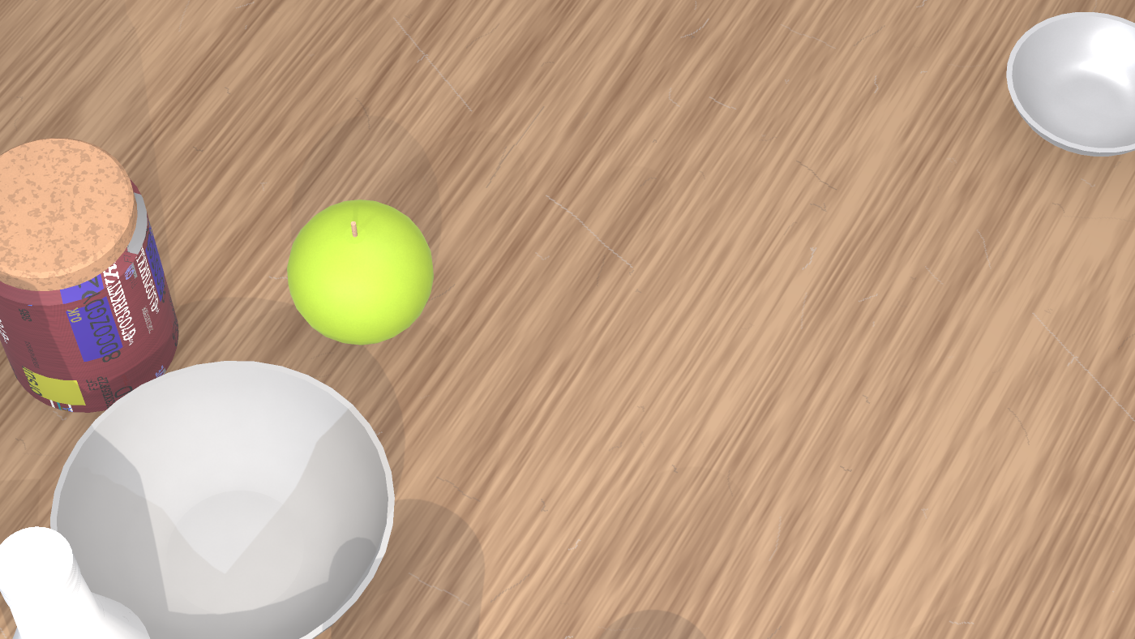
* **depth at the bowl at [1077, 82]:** 49.4 inches
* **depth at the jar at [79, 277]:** 41.5 inches
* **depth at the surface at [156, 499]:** 44.0 inches
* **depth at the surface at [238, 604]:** 43.0 inches
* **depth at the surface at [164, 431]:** 44.0 inches
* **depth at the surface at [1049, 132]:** 47.6 inches
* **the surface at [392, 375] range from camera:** 45.8 inches
